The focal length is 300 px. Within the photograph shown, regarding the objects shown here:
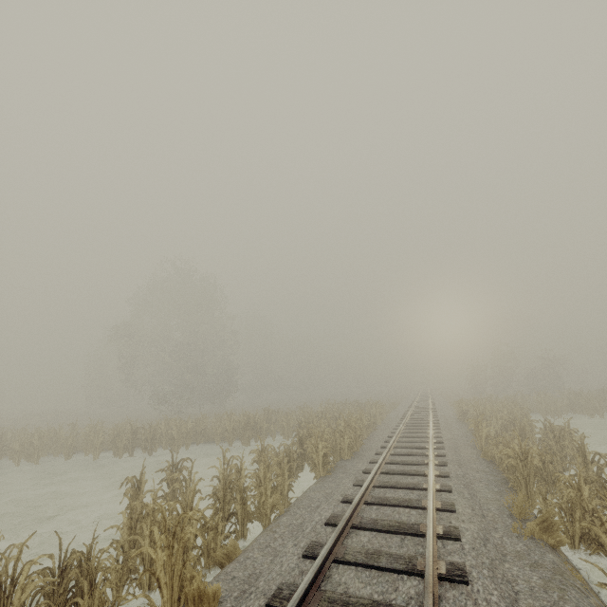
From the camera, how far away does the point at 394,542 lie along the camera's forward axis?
5344 millimetres

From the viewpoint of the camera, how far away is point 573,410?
2388cm

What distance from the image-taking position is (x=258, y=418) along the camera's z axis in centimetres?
1991

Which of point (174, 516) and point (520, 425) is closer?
point (174, 516)

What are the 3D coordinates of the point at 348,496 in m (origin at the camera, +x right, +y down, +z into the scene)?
(1.11, 4.76, 7.49)

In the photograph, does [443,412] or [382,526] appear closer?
[382,526]

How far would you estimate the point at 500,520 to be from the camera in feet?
20.6

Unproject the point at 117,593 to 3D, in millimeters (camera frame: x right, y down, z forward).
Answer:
(-3293, 5120, 5363)

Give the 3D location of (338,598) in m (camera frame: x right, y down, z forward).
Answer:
(0.45, 3.87, 3.97)

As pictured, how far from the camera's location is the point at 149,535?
5.73 meters

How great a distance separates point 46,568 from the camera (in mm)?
4625

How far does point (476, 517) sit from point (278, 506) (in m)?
4.43

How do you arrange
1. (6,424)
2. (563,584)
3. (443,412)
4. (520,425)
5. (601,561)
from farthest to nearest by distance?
(6,424), (443,412), (520,425), (601,561), (563,584)

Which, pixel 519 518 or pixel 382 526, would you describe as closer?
pixel 382 526

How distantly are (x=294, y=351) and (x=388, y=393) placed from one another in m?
22.9

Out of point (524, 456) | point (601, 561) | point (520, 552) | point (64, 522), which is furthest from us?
point (64, 522)

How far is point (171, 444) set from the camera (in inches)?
717

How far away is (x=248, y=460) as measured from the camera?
15602 millimetres
